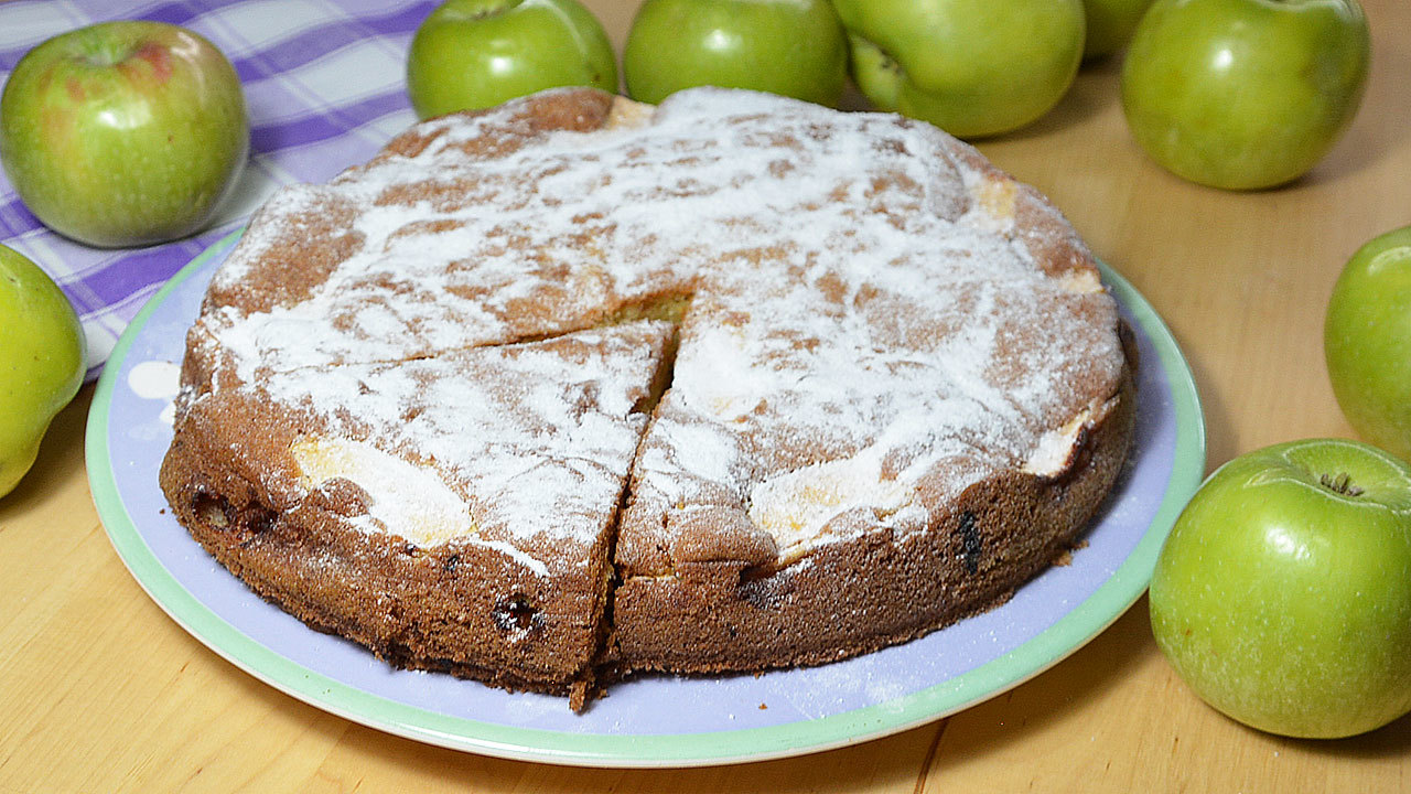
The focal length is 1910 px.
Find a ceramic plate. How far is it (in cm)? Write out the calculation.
Position in the image: (636, 701)
Edge pixels: (129, 566), (1111, 617)
Span in pixels = √((1111 − 129)² + (617 − 566)²) = 983 px
True span ≈ 26.2 cm
Depth = focal length × true span ÷ span in pixels = 1910 × 26.2 ÷ 983 = 50.9 cm
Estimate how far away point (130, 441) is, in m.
0.57
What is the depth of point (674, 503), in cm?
50.2
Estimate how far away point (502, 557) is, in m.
0.49
